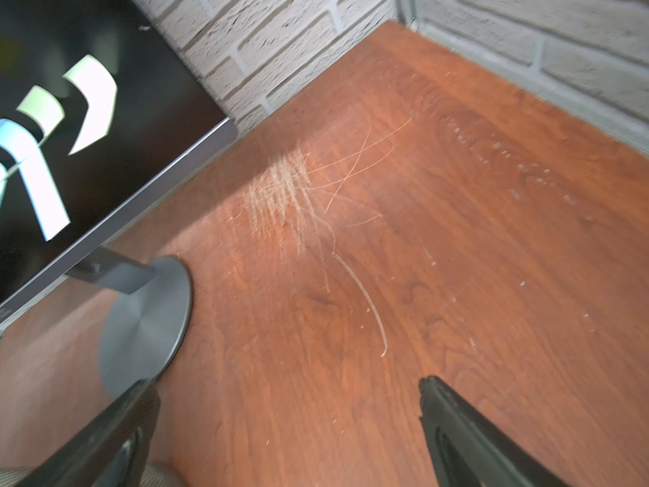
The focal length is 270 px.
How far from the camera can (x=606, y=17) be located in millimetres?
276

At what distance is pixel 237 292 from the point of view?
0.346 meters

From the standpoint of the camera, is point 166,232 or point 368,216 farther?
point 166,232

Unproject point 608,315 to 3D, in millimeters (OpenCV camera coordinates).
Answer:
(190, 45, 214)

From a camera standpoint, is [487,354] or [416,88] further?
[416,88]

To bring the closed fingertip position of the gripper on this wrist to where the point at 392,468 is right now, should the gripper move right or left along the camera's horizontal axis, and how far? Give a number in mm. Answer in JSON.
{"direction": "right", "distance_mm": 61}

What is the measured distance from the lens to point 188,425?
29.5cm

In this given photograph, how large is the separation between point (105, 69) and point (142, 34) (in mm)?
32

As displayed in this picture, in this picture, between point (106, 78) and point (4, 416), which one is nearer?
point (106, 78)

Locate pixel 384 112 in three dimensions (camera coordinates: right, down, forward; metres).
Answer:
(0.077, -0.163, 0.376)

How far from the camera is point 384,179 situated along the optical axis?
0.331 meters

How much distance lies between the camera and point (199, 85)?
177 mm

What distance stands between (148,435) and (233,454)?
23.3cm

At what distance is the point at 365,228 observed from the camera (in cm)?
31.3

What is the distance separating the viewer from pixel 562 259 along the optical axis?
237 millimetres

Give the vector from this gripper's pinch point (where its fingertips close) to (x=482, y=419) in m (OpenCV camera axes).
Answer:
(0.054, -0.005, -0.015)

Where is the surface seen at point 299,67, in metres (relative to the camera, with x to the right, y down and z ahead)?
(-0.047, -0.291, 0.477)

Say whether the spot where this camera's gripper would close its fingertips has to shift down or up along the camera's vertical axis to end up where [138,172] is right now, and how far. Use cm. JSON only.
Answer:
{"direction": "up", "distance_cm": 10.2}

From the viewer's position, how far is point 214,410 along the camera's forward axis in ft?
0.953

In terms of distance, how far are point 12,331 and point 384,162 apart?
906 mm

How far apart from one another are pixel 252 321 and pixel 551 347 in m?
0.267

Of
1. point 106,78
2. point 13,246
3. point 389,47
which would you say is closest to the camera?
point 106,78

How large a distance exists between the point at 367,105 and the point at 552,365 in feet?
1.090

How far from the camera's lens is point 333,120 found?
0.412m

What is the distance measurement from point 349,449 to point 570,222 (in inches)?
9.71

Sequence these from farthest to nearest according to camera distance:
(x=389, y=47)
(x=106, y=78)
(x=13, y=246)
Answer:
(x=389, y=47), (x=13, y=246), (x=106, y=78)

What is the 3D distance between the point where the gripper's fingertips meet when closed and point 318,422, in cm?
18.4
